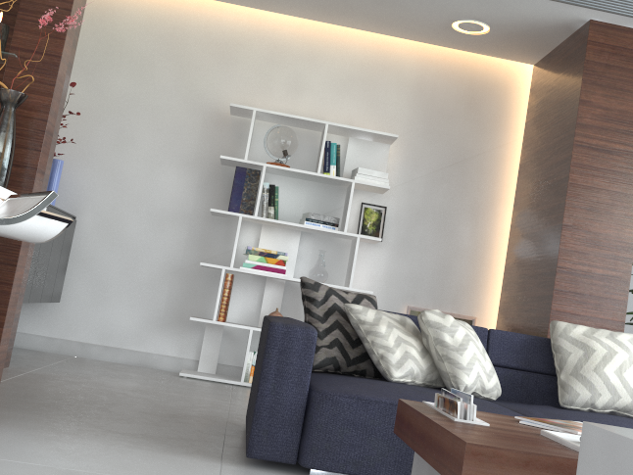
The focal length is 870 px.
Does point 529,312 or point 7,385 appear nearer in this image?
point 7,385

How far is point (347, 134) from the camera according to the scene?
6.03m

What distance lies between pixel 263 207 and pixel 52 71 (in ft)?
9.38

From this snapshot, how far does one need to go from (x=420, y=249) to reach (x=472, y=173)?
26.3 inches

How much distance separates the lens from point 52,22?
305 centimetres

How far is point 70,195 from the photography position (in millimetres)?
5940

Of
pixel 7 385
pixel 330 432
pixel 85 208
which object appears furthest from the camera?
pixel 85 208

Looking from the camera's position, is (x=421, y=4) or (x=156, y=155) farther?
(x=156, y=155)

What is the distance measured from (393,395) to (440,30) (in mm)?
3411

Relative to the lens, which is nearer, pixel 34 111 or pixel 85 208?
pixel 34 111

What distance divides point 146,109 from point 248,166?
0.83 m

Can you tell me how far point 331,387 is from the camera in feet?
9.98

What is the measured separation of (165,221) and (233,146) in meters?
0.70

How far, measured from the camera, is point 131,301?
592cm

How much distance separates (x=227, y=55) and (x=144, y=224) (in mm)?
1321

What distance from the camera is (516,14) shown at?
525cm

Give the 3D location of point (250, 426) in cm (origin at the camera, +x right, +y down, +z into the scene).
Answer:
(-23, 66, 305)

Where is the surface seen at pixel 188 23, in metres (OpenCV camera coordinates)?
(-0.90, -1.51, 6.09)

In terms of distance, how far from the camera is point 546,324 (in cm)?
500

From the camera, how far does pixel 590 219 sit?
5.02 meters

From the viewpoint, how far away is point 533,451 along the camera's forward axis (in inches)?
71.3

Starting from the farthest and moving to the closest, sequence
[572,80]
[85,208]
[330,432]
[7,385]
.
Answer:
[85,208] > [572,80] > [7,385] > [330,432]

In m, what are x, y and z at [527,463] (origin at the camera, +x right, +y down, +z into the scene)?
(0.44, 0.47, 1.80)
